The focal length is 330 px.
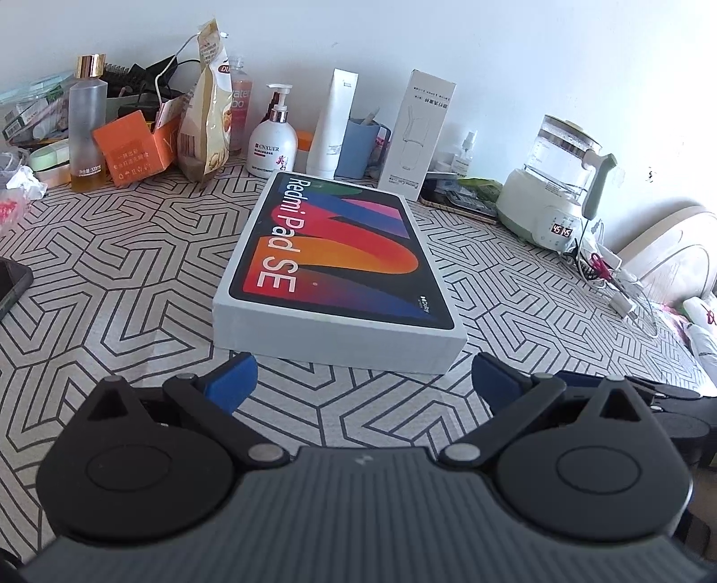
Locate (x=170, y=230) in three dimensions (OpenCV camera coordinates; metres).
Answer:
(-0.198, -0.048, 0.303)

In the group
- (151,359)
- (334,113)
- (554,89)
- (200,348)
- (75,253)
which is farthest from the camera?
(554,89)

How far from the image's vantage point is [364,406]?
0.676 feet

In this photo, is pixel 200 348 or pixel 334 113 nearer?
pixel 200 348

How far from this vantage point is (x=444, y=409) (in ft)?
0.720

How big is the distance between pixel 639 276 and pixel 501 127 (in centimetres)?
83.6

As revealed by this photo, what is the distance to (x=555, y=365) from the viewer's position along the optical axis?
0.290 metres

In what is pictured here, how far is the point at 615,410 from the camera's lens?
72mm

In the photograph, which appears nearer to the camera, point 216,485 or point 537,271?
point 216,485

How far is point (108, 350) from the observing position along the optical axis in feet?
0.573

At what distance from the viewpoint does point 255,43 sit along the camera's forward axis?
44.3 centimetres

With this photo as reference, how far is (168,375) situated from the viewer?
17.9 cm

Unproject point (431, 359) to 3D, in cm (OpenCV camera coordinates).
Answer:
(5.0, 6.0, 23.5)

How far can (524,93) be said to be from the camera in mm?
571

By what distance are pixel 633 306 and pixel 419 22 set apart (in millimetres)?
618

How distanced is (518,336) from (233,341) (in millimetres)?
269

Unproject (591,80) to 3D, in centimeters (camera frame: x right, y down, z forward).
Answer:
(55.1, -47.2, 55.8)

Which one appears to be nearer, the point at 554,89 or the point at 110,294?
the point at 110,294

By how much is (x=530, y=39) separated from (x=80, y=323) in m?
0.831

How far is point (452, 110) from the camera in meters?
0.580

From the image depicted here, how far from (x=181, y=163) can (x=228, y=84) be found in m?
0.125

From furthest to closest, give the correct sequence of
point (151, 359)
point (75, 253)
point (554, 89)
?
point (554, 89) > point (75, 253) > point (151, 359)

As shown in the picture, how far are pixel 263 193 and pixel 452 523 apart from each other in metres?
0.336
